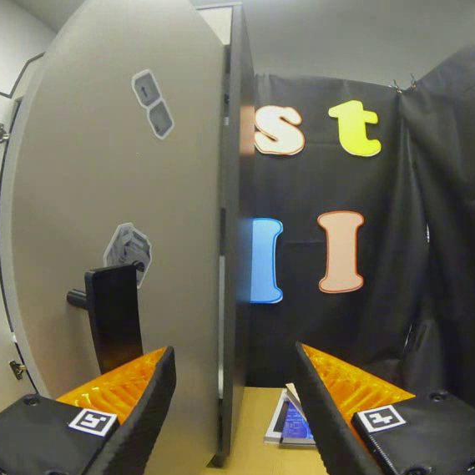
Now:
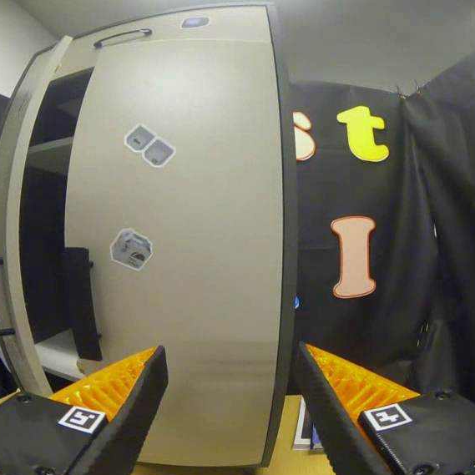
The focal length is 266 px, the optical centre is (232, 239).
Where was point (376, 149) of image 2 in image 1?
[367, 144]
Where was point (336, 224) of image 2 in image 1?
[323, 219]
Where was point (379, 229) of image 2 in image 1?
[368, 225]
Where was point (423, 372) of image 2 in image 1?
[410, 372]
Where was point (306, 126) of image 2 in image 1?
[296, 121]
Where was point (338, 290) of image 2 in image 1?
[324, 284]
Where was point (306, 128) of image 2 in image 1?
[296, 122]
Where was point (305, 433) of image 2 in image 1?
[277, 427]
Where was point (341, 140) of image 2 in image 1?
[332, 135]
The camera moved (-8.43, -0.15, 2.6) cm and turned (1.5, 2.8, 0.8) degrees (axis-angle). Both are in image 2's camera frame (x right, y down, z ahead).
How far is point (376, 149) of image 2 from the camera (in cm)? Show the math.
Match in image 1: (367, 144)
Lens distortion: too large to triangulate
Depth ≈ 83.5 cm
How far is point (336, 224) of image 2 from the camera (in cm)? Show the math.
Match in image 1: (323, 219)
Lens distortion: too large to triangulate
Depth ≈ 80.4 cm
